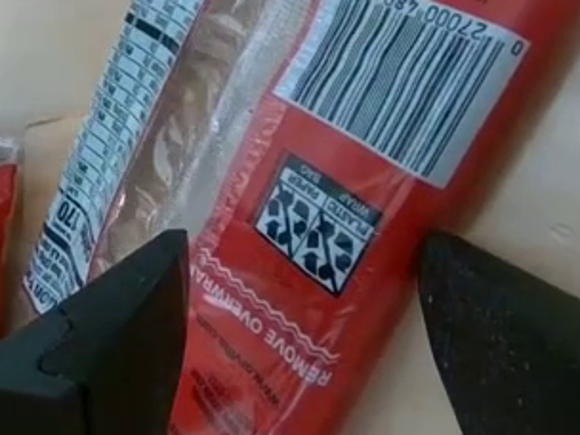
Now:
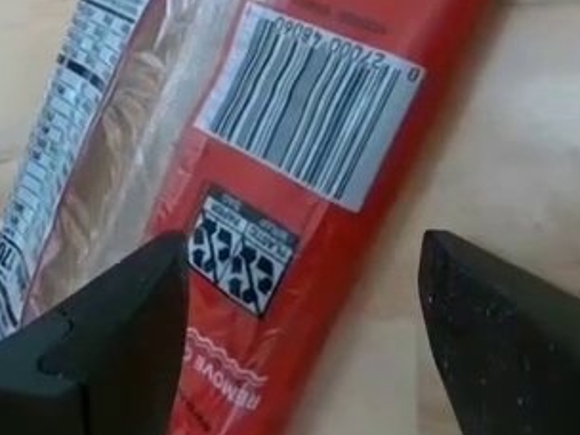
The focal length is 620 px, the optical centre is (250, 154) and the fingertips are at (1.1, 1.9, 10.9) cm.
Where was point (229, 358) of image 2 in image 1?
[302, 333]
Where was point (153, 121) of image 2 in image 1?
[230, 86]
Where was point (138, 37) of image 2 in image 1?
out of view
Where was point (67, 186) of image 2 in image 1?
[136, 148]
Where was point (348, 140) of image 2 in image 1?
[441, 114]
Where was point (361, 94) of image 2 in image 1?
[458, 66]
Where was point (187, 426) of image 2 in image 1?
[256, 398]
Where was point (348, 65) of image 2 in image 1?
[445, 35]
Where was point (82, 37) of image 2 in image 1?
out of view
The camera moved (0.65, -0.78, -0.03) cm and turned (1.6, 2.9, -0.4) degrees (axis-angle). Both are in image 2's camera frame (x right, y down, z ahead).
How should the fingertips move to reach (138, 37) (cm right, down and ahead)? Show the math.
Match in image 1: out of view, so can't triangulate
Depth by eye ≈ 14.7 cm
Right of the camera = (x - centre x) · depth / focal length = (138 - 250) · 14.7 / 620 = -2.7 cm
Down from the camera = (y - centre y) · depth / focal length = (37 - 154) · 14.7 / 620 = -2.8 cm
Offset = (right, down, depth) - fingertips = (-2.7, -2.8, 14.7) - (1.1, 1.9, 10.9) = (-3.8, -4.7, 3.8) cm
Is that point where the fingertips would close? no
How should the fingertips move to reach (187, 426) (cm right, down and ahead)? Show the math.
Match in image 1: (256, 398)
Lens distortion: small
Corrected for the turn = (256, 398) rotated by (-1.6, -2.9, 0.4) degrees = (223, 418)
Shift in x = 223 - 187 = 36 px
Pixels from centre = 223 - 250 = -27 px
Depth = (focal length · move right - pixels from centre · move ahead) / shift = (620 · 0.65 - (-27) · (-0.03)) / 36 = (403 - 0.81) / 36 = 402.19 / 36 = 11.2 cm
Right of the camera = (x - centre x) · depth / focal length = (187 - 250) · 11.2 / 620 = -1.1 cm
Down from the camera = (y - centre y) · depth / focal length = (426 - 154) · 11.2 / 620 = 4.9 cm
Offset = (right, down, depth) - fingertips = (-1.1, 4.9, 11.2) - (1.1, 1.9, 10.9) = (-2.2, 3.0, 0.3) cm
Is that point where the fingertips would close? no
